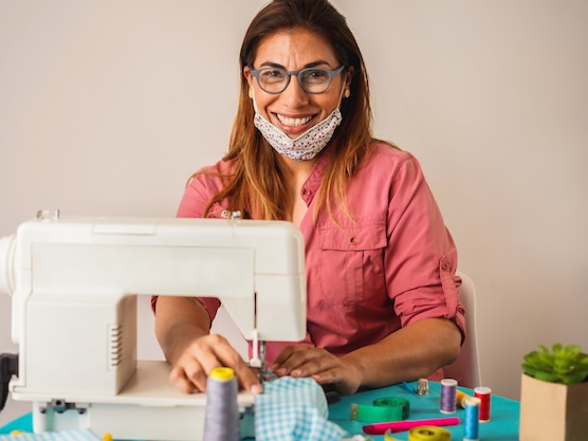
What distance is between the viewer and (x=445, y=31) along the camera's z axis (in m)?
2.80

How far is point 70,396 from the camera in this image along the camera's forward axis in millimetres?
1373

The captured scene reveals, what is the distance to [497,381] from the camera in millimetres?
2998

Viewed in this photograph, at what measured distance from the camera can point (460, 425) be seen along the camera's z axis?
145 cm

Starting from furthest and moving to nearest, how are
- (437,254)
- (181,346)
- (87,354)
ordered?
(437,254) → (181,346) → (87,354)

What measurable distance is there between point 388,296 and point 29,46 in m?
1.53

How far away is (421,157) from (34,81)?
1361mm

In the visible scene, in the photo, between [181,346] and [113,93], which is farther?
[113,93]

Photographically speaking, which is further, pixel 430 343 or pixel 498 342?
pixel 498 342

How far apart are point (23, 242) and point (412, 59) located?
175 centimetres

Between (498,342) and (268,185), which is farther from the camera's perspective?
(498,342)

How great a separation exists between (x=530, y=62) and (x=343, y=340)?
1319 millimetres

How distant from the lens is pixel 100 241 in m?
1.41

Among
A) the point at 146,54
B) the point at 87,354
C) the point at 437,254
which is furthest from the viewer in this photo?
the point at 146,54

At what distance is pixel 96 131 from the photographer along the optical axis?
280 centimetres

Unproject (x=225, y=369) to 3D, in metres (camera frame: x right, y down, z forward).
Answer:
(-0.11, 0.23, 1.26)

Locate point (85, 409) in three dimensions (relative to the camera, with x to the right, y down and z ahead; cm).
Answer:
(-36, 32, 139)

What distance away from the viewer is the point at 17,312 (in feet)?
4.58

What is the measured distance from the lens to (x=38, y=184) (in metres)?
2.80

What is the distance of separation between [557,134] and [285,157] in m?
1.18

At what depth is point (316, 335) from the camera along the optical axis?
6.93ft

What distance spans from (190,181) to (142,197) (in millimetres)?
473

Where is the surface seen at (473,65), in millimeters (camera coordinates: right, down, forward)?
(622, -540, 2814)
